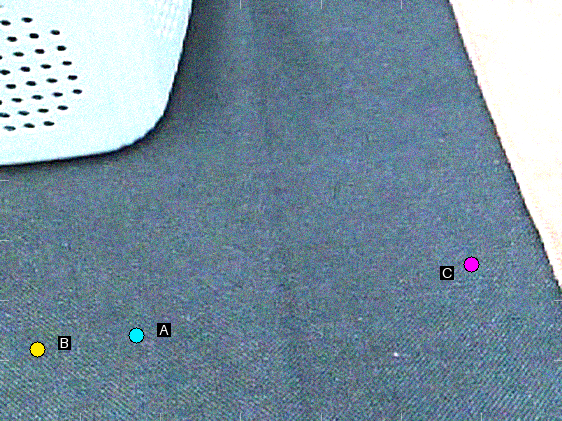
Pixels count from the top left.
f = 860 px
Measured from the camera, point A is 40.7 cm away.
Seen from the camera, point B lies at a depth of 40.6 cm.
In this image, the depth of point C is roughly 41.9 cm.
